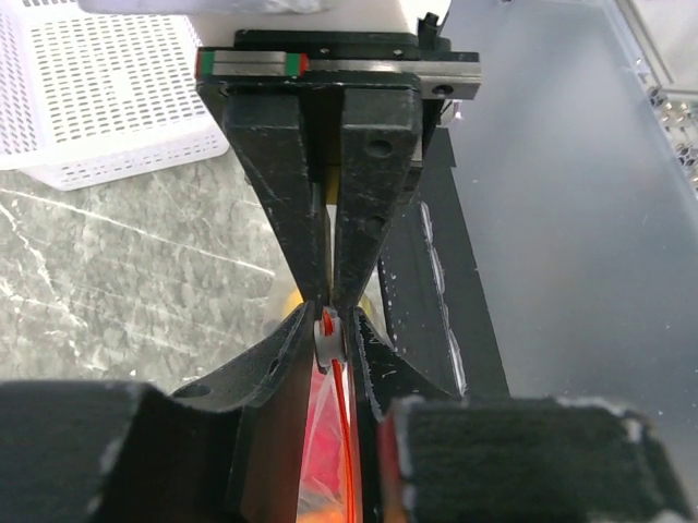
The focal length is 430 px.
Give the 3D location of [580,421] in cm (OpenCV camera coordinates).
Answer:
(1.8, 1.2, 3.2)

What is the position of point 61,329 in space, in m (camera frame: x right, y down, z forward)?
(-0.276, 0.063, 0.408)

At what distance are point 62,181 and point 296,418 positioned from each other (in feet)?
1.440

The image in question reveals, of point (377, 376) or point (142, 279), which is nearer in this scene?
point (377, 376)

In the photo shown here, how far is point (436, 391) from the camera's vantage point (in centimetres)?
8.0

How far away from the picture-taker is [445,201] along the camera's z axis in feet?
1.776

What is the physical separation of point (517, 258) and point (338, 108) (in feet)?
1.517

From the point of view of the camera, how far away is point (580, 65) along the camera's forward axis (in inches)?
27.51

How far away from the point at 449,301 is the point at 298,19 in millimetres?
415

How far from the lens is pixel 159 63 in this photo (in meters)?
0.551

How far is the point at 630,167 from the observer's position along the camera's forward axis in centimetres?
62.3

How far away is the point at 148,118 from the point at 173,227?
0.512 feet

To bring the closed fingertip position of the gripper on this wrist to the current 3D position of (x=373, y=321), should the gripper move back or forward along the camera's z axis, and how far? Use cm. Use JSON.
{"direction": "forward", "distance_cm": 31.8}

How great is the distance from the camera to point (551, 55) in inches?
27.48

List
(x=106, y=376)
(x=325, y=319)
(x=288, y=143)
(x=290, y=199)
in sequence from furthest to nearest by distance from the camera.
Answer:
1. (x=106, y=376)
2. (x=325, y=319)
3. (x=290, y=199)
4. (x=288, y=143)

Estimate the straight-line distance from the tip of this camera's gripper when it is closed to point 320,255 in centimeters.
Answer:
2.1

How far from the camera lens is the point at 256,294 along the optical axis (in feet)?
1.494

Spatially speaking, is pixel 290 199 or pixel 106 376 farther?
pixel 106 376

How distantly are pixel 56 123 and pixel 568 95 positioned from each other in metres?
0.717

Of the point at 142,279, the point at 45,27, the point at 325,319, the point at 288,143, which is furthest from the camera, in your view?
the point at 45,27

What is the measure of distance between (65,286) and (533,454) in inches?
19.43

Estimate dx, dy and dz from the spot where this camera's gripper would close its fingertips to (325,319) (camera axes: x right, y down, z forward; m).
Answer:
(-0.003, 0.004, 0.017)

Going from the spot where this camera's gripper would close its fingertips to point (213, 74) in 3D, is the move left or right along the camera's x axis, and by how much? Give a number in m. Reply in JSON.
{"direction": "left", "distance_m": 0.029}

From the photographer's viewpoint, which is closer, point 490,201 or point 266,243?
point 266,243

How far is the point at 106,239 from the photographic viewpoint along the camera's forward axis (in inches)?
17.76

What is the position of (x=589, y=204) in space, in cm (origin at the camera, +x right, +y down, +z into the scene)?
(33.2, -8.2, 58.1)

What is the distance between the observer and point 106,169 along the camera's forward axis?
441mm
